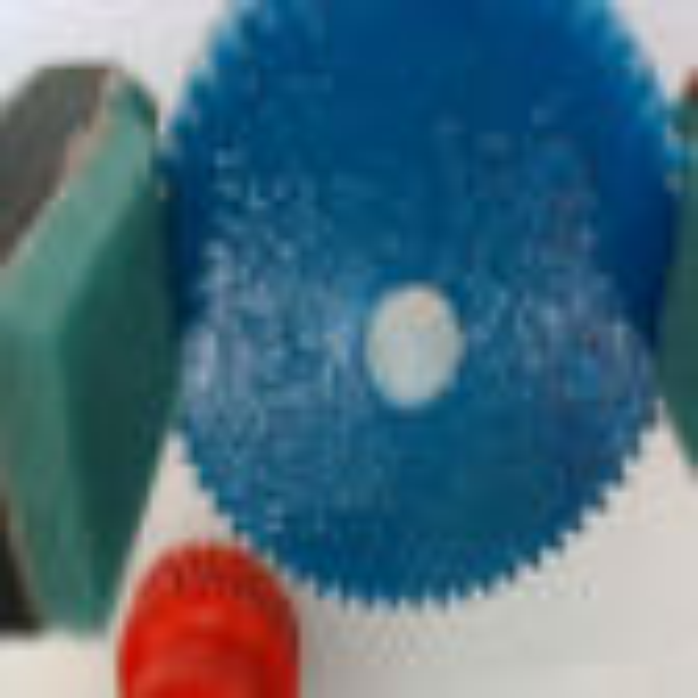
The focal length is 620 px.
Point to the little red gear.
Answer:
(203, 643)

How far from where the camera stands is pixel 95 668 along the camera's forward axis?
0.286 m

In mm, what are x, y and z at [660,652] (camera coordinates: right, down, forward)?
(168, 164, 299)

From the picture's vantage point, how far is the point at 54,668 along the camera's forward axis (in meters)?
0.286

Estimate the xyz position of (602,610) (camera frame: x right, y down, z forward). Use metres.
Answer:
(0.127, 0.132, 0.288)

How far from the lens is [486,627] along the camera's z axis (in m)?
0.290

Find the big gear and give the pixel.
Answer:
(411, 336)

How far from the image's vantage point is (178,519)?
10.52 inches

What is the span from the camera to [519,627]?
0.290 metres

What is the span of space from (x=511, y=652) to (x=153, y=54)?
32.9 cm

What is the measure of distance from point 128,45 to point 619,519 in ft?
0.998

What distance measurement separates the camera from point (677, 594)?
291 millimetres

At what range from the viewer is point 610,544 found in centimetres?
27.8

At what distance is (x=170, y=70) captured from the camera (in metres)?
0.237

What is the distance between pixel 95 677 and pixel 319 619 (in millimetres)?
126

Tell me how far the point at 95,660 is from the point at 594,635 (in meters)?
0.257
